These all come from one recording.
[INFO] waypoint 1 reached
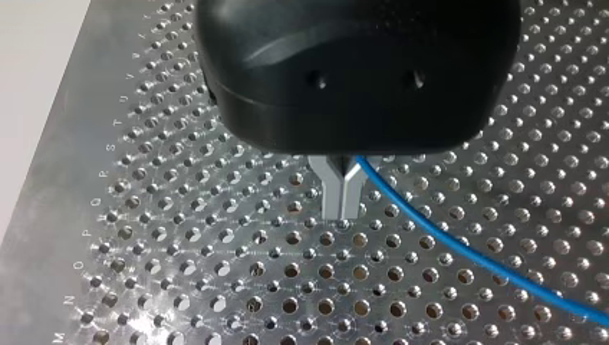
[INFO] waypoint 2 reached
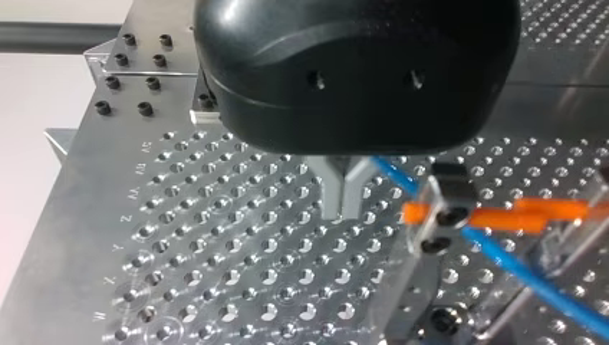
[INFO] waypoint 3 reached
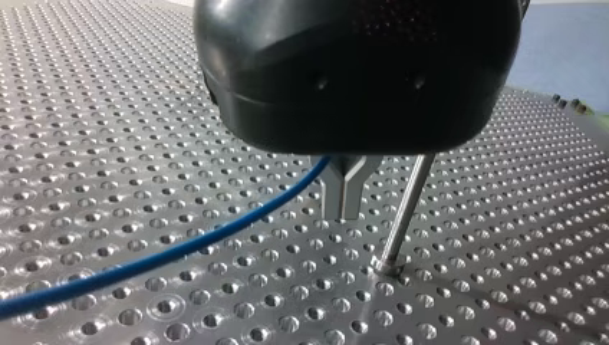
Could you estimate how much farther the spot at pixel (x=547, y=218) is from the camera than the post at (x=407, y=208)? Roughly 10.8 centimetres
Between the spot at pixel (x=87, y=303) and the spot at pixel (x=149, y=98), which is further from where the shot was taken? The spot at pixel (x=149, y=98)
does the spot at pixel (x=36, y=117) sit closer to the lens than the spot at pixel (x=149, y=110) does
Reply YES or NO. YES
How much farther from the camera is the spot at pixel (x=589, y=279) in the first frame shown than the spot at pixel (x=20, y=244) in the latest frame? 5.8 centimetres
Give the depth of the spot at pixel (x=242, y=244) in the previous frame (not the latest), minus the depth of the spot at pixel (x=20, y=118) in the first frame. -5.9 centimetres
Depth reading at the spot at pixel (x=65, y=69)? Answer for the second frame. Roughly 41.0 centimetres
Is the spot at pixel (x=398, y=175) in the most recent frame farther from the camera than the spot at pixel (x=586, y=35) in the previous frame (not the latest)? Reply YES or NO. NO
